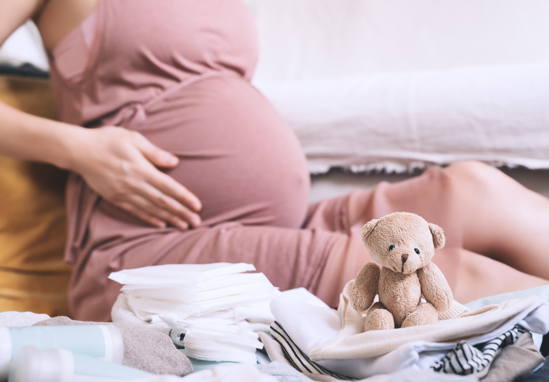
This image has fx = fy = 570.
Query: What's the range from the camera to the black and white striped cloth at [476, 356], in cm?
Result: 52.7cm
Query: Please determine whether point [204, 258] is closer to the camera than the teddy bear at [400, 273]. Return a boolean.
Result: false
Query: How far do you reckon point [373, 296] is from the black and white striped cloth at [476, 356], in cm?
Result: 12.6cm
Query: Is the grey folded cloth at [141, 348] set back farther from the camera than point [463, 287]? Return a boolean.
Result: false
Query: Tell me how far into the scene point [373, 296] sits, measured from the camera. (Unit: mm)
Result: 616mm
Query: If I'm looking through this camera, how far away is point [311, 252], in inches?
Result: 34.2in
